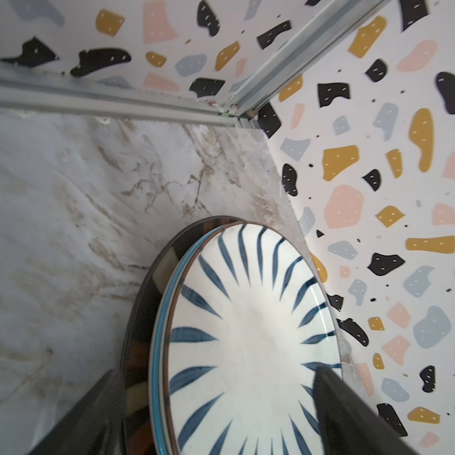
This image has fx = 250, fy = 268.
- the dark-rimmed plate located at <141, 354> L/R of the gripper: Left.
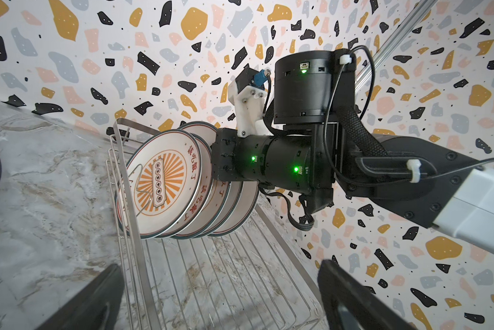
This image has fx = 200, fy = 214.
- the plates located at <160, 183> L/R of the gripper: Left.
